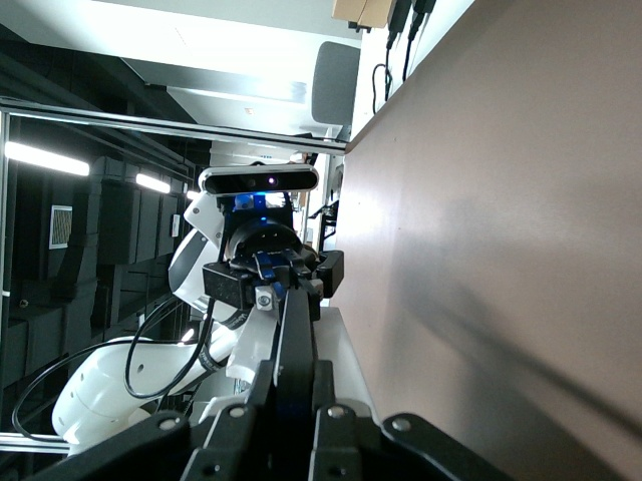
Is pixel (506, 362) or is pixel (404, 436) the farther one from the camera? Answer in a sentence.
Depth comparison of pixel (506, 362) and pixel (404, 436): the farther is pixel (506, 362).

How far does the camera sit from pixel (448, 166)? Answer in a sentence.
The estimated depth of pixel (448, 166) from the camera is 448 mm.

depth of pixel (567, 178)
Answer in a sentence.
Seen from the camera, pixel (567, 178) lies at a depth of 250 mm.

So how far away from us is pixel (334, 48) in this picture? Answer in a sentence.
In camera coordinates, pixel (334, 48) has a depth of 2033 mm.

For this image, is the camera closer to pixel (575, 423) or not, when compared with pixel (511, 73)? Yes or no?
yes

